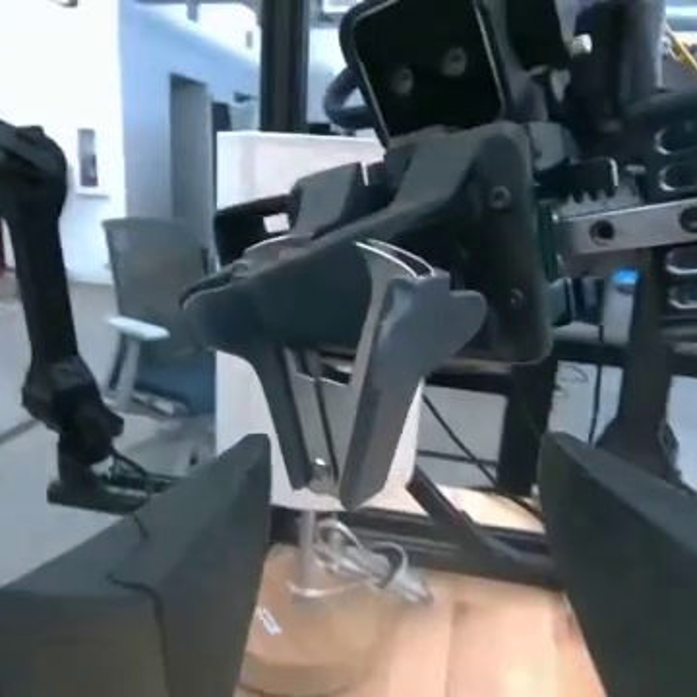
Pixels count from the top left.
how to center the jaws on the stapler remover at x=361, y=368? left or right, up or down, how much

About 0.009 m to the left and 0.009 m up.

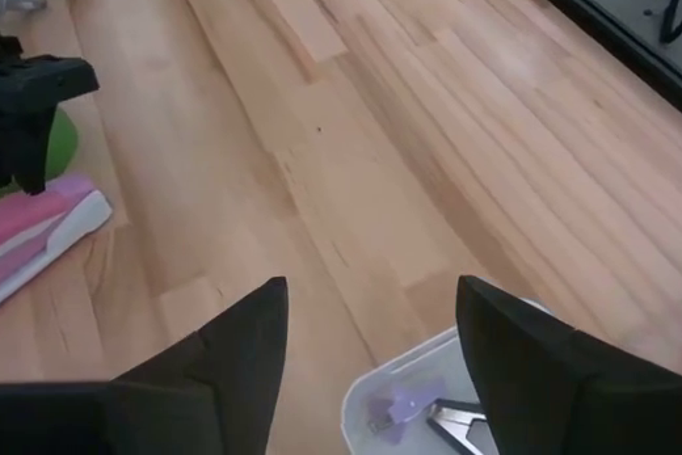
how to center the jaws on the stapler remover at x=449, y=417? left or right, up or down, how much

About 0.065 m to the right and 0.168 m down.

